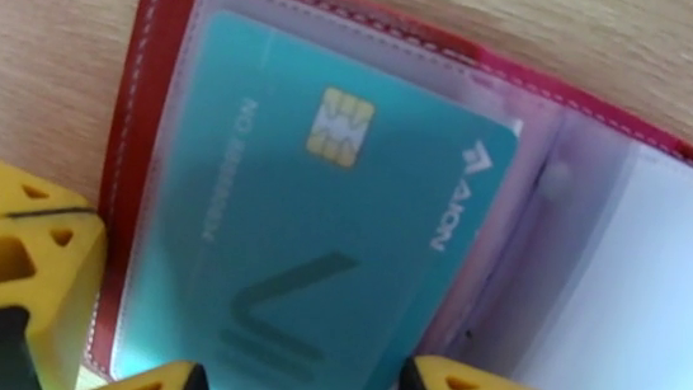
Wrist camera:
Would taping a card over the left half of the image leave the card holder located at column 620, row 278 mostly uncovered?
yes

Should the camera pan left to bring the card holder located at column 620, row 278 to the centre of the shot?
no

